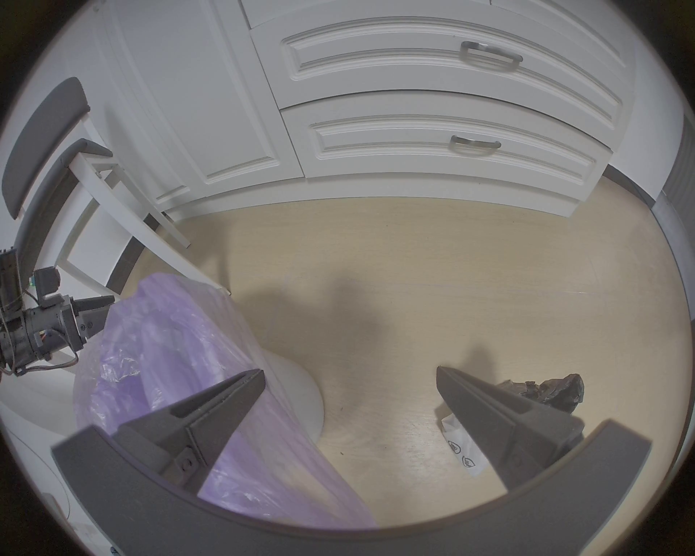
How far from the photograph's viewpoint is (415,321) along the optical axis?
31.4 centimetres

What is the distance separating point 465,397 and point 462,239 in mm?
397

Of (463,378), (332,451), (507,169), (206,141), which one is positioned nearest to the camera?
(463,378)

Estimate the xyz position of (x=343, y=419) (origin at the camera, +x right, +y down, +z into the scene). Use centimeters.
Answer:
(-0.7, 22.4, 25.6)

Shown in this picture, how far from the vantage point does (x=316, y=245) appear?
0.438 metres

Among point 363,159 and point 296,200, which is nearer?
point 363,159

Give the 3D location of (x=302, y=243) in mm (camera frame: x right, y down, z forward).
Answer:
(-111, -85, 450)

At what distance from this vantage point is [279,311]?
0.371 metres

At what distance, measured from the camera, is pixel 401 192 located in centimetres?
45.3

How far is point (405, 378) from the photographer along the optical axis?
272mm

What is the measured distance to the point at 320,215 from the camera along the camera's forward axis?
1.602 feet

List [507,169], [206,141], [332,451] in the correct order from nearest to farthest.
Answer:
[332,451]
[507,169]
[206,141]

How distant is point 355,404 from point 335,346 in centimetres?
10.3

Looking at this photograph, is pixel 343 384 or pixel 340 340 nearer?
pixel 343 384

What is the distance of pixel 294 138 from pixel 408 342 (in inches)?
18.97

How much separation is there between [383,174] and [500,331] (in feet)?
1.377

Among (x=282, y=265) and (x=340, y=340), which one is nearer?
(x=340, y=340)

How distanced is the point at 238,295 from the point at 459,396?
46.3 cm

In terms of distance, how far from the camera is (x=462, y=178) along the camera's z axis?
37.2 centimetres

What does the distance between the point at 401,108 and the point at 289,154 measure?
272 mm

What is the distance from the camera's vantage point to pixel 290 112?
0.299 m

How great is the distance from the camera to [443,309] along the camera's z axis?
12.35 inches

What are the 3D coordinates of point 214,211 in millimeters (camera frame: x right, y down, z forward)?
(-528, -265, 625)
